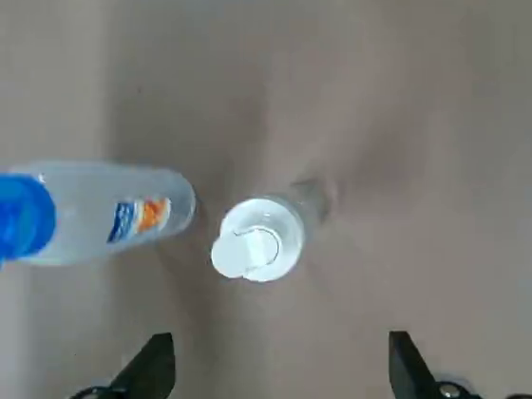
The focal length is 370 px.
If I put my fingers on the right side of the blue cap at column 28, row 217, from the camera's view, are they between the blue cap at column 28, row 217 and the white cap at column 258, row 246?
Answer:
yes
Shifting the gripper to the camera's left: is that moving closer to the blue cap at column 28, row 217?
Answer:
yes
